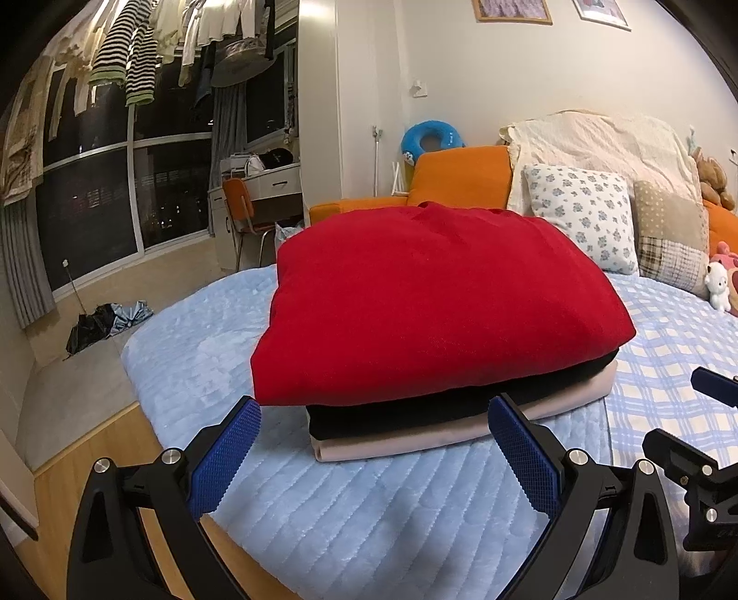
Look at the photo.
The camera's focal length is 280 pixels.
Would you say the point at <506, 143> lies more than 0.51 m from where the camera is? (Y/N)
Y
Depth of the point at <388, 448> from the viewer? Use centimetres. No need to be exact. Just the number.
18
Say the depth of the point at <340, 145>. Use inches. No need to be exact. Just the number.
46
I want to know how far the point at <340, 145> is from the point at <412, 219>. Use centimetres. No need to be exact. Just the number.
120
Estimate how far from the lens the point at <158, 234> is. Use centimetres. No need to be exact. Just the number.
184
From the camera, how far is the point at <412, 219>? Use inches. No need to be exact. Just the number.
9
